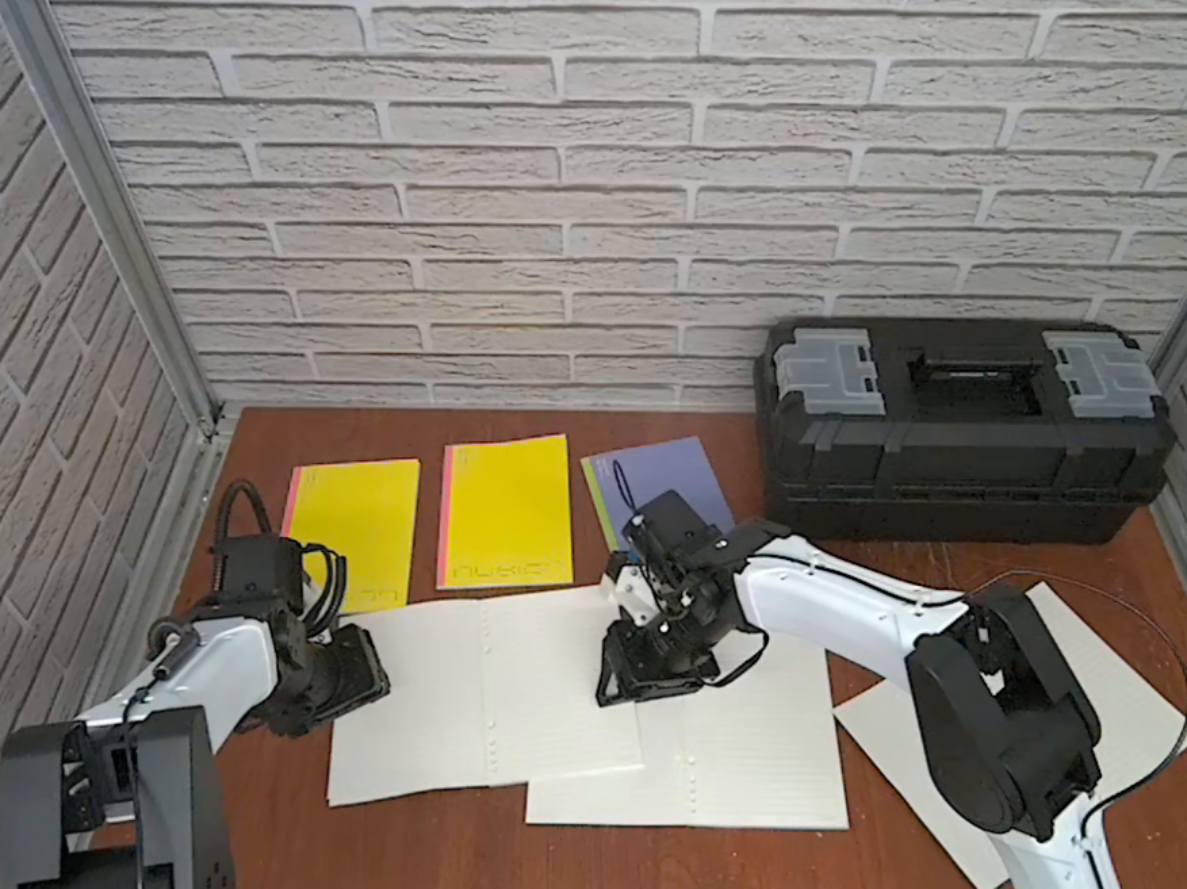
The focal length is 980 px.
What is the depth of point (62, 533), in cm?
97.3
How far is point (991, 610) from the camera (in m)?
0.597
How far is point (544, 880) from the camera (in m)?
0.875
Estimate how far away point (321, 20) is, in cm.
89.8
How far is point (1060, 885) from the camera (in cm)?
60.5
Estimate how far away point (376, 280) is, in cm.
112.6
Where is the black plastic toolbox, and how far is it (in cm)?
(873, 429), 98.7 cm
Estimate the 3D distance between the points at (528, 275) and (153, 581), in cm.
55.4
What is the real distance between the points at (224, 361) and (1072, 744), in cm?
103.8
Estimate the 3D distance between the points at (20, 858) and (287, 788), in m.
0.468
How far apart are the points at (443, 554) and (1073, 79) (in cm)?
79.9
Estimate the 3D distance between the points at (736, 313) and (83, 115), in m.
0.706
